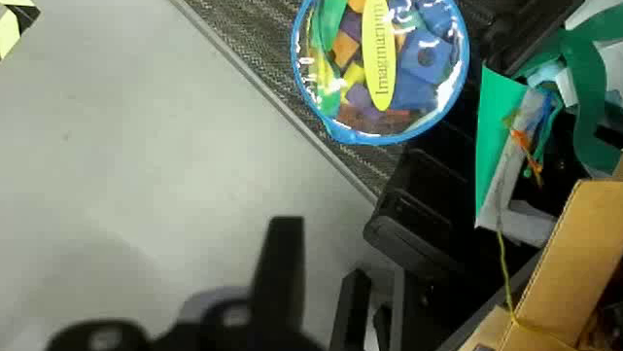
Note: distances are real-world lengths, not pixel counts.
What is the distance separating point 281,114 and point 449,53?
51.1 centimetres

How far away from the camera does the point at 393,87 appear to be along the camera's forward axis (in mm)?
1239

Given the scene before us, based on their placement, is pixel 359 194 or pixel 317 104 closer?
pixel 317 104

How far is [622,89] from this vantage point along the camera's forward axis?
970 mm

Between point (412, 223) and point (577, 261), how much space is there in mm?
516

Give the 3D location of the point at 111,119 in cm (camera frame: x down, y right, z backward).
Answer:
(-12.9, -45.2, -166.7)

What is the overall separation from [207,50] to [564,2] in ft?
2.685

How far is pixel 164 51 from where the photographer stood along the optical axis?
1.594 meters

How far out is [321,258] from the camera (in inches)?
67.61

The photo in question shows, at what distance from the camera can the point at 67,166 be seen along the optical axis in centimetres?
172.5

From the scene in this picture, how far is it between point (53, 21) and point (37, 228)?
512 mm

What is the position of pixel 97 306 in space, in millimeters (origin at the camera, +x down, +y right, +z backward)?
(332, -536, -1860)

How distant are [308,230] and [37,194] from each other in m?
0.653

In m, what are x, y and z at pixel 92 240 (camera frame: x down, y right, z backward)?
(0.158, -0.528, -1.791)

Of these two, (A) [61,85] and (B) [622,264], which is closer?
(B) [622,264]

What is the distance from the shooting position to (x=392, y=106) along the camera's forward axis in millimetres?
1247

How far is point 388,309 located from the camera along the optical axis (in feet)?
5.244

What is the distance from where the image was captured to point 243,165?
1661 millimetres

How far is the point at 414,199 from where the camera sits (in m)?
1.164

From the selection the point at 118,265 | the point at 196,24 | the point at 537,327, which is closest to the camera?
the point at 537,327

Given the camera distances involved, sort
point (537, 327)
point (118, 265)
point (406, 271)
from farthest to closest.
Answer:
point (118, 265) → point (406, 271) → point (537, 327)

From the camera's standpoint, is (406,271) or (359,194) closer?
(406,271)

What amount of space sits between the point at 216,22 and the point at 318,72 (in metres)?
0.395
